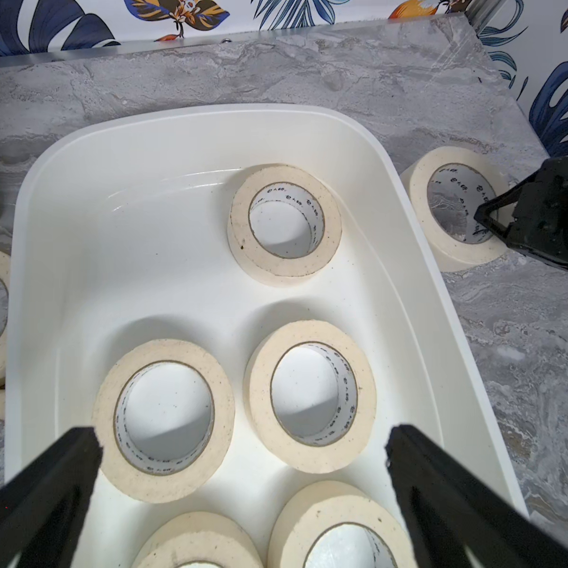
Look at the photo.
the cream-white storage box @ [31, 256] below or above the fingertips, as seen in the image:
Above
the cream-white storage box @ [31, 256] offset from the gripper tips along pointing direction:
15.4cm
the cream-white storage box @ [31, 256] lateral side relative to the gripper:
Left
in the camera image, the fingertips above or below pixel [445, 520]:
Above
